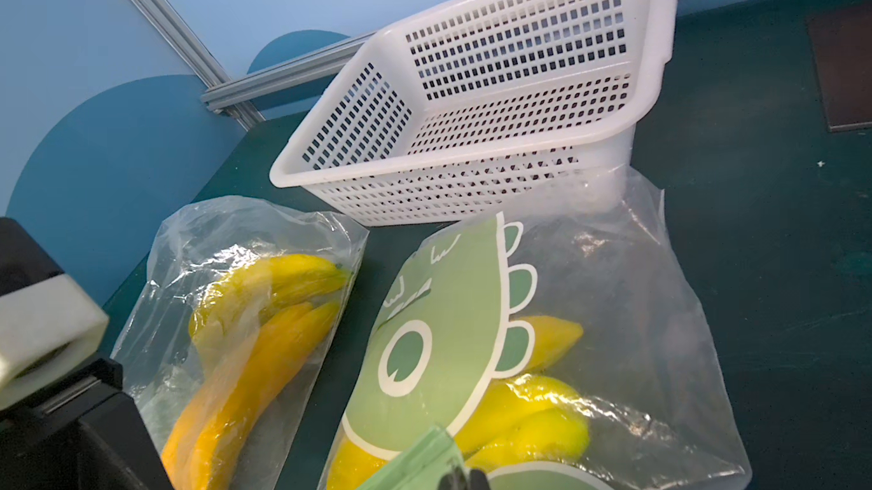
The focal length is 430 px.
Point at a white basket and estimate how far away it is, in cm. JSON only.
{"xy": [498, 95], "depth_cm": 52.3}
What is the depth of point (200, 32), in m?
0.77
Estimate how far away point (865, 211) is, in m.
0.26
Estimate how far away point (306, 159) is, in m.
0.45
